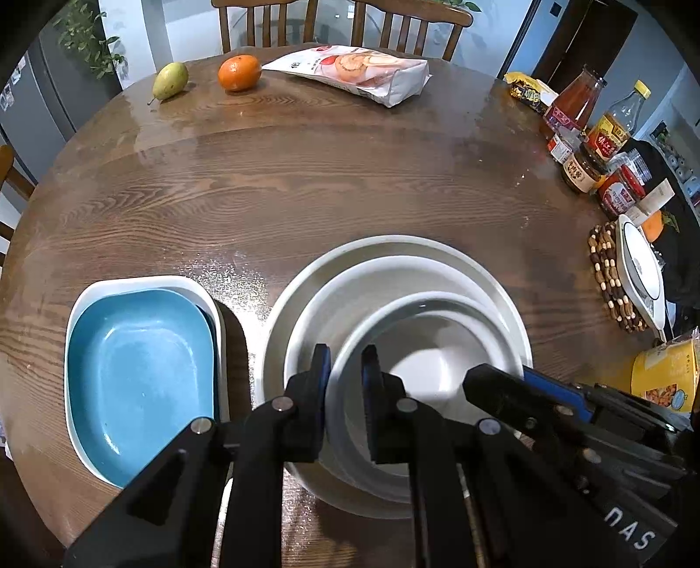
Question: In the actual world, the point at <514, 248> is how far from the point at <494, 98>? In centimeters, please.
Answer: roughly 37.0 centimeters

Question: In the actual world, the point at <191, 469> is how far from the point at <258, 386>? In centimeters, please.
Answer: roughly 5.5 centimeters

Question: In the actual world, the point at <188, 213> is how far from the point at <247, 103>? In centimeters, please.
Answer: roughly 18.2 centimeters

